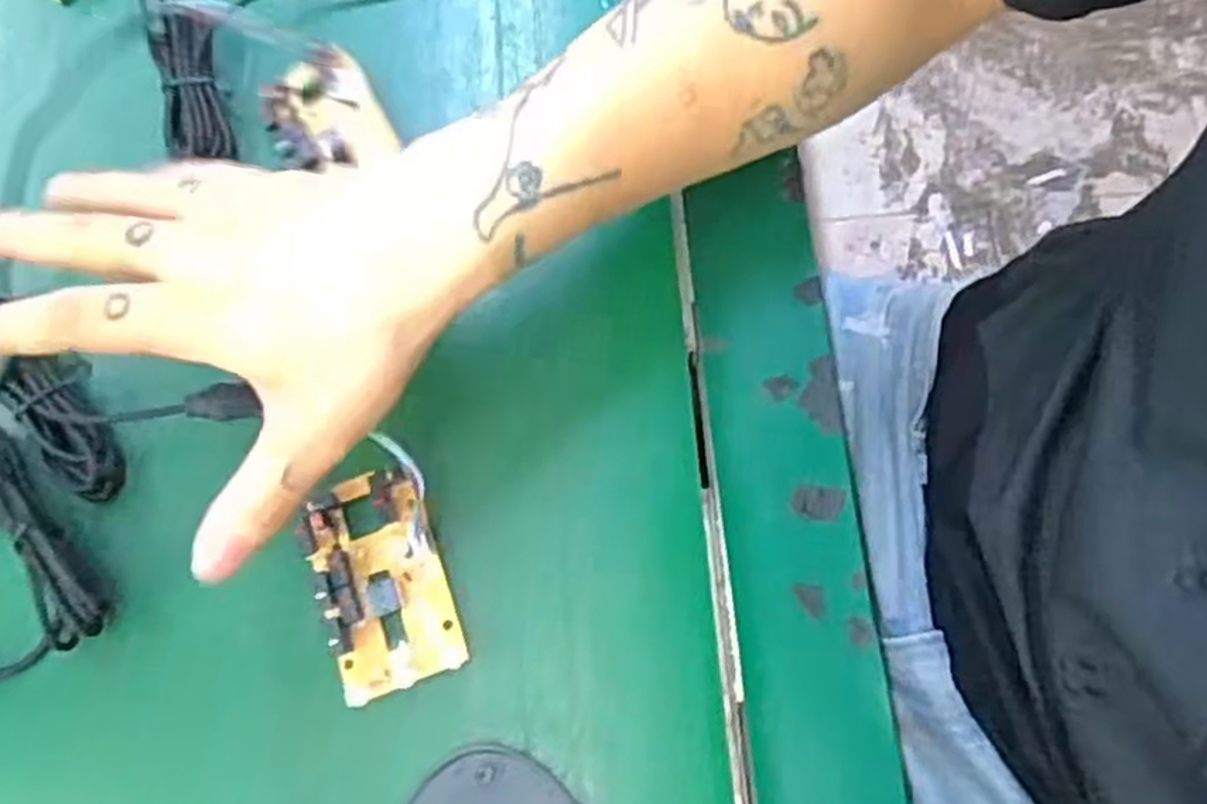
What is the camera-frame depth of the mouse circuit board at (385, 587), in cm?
35.3
